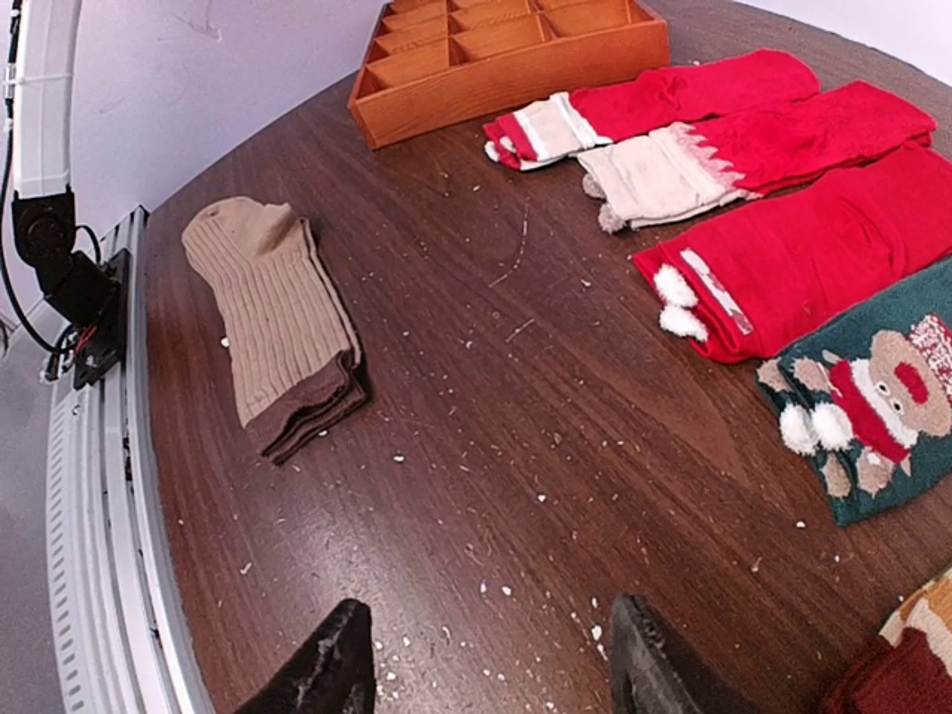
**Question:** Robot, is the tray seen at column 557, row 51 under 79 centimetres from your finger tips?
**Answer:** yes

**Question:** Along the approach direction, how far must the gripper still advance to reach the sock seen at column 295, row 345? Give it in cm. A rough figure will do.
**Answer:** 21 centimetres

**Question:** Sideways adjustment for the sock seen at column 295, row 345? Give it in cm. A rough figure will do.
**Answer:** 12 centimetres left

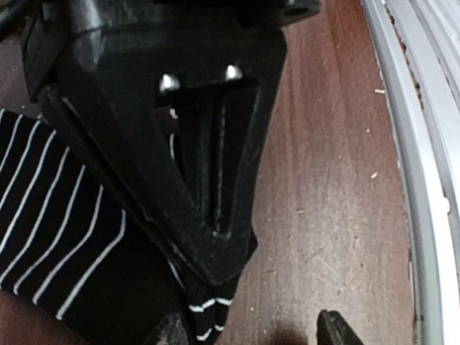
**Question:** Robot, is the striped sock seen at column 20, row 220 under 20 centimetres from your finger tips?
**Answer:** yes

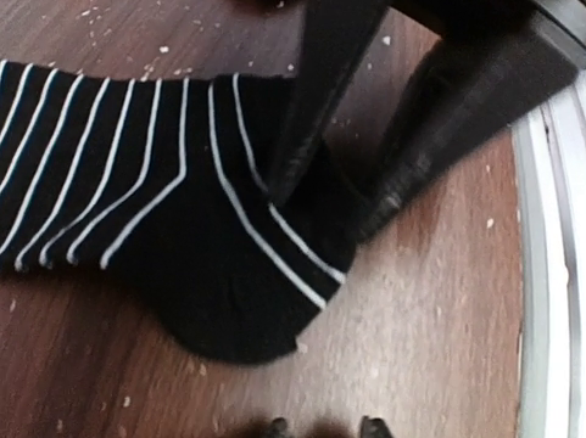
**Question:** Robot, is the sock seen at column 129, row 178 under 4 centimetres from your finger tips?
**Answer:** no

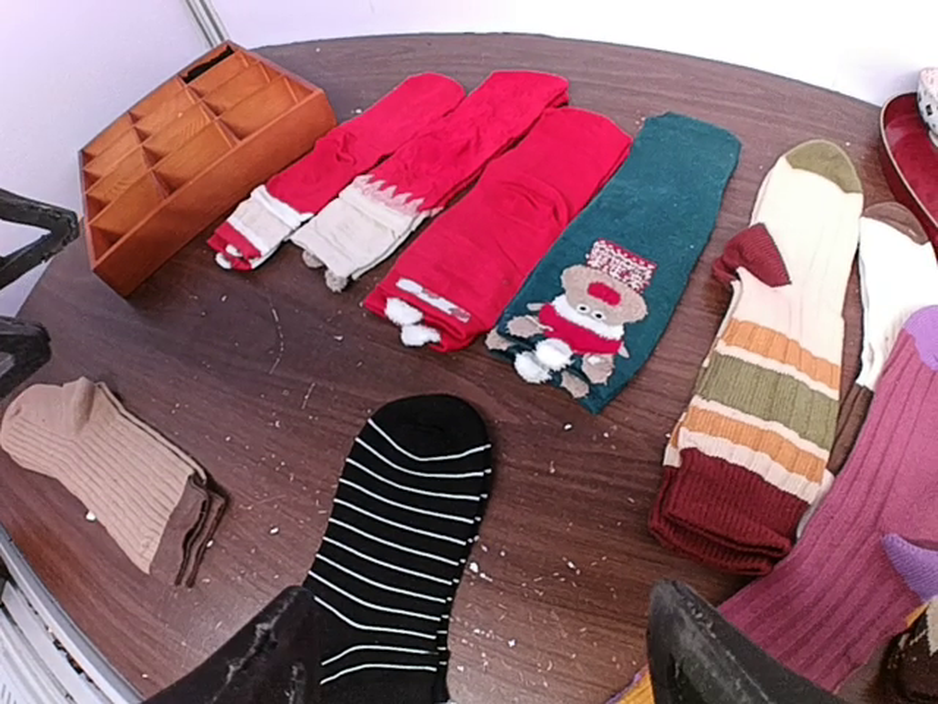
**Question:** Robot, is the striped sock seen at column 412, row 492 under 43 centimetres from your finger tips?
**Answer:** yes

